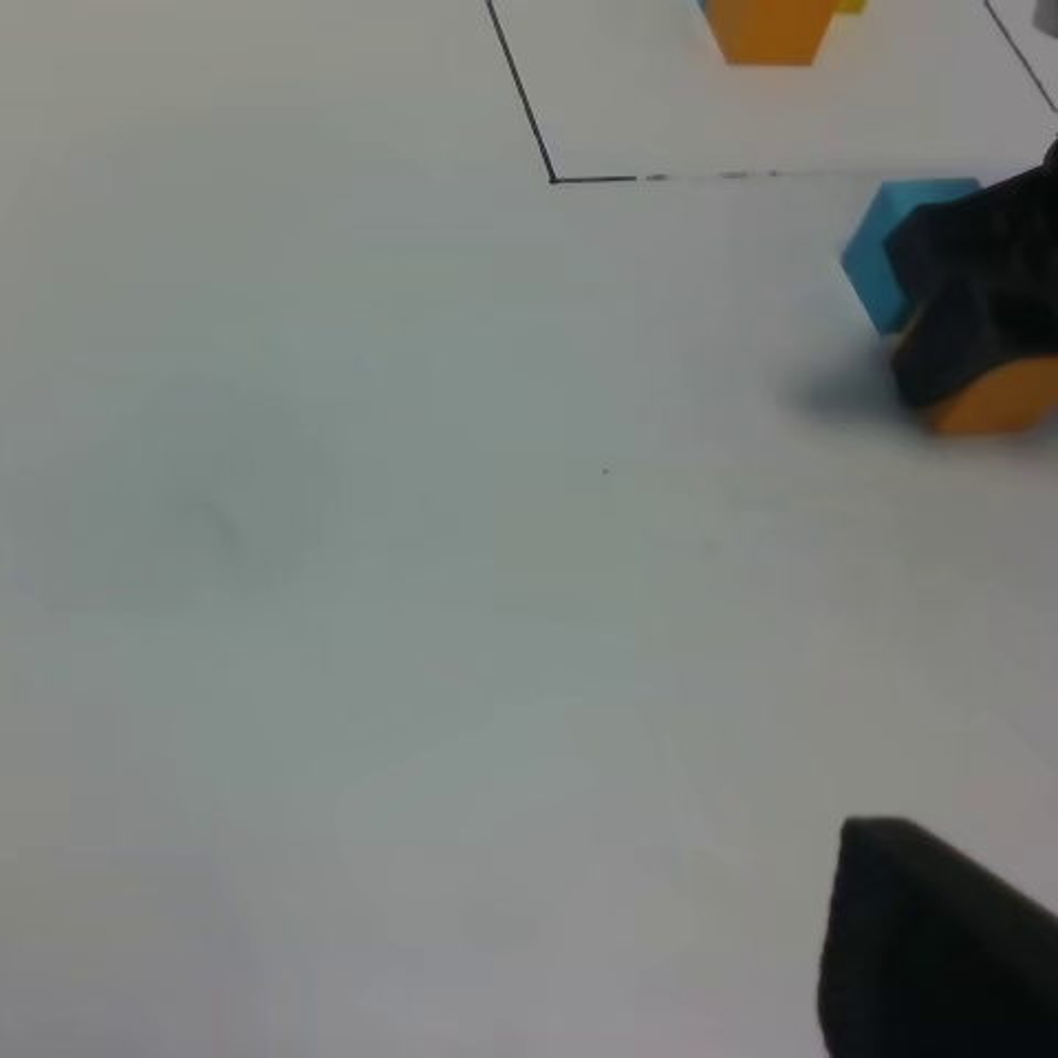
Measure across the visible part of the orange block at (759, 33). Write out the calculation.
True size: about 4.5 cm
Edge pixels: (715, 33), (825, 33)
Size in the image = 825 - 715 = 110 px
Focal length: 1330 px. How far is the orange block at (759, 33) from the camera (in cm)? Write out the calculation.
Depth = focal length * true size / size in the image = 1330 * 4.5 / 110 = 54.4 cm
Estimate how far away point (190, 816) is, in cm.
36.1
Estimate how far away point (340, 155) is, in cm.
51.9
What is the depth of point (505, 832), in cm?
36.9
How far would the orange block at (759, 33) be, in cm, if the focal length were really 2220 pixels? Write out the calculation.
Depth = focal length * true size / size in the image = 2220 * 4.5 / 110 = 90.8 cm
